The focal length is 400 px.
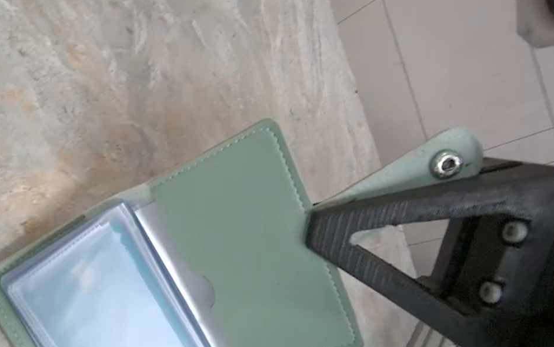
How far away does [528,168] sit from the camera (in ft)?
0.56

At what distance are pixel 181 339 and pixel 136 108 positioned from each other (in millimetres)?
145

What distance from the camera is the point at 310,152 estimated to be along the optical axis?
0.46m

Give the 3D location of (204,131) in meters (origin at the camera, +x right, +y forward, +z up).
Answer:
(-0.057, 0.310, 0.030)

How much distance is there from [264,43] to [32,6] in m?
0.26

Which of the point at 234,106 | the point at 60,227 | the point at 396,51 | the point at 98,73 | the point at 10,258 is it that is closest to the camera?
the point at 10,258

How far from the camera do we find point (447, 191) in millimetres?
168

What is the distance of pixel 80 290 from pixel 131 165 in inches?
3.83

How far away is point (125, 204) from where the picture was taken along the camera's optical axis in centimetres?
16.4

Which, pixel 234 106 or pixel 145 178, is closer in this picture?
pixel 145 178

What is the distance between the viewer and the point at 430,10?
26.18 inches

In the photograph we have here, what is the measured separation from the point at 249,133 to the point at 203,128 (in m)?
0.15

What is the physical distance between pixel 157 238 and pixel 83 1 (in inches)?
6.33

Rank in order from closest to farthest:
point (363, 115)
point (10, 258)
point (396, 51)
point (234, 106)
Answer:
point (10, 258)
point (234, 106)
point (363, 115)
point (396, 51)

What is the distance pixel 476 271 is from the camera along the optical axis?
174 millimetres

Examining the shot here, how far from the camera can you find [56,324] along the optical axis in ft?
0.47

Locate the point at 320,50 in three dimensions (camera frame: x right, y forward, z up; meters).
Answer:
(0.043, 0.566, 0.137)

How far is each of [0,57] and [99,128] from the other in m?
0.06

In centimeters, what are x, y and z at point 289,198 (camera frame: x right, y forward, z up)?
(0.4, 16.9, -1.0)

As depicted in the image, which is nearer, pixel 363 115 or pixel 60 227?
pixel 60 227

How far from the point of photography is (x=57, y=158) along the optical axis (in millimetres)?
190

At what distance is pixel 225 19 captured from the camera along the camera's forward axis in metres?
0.39
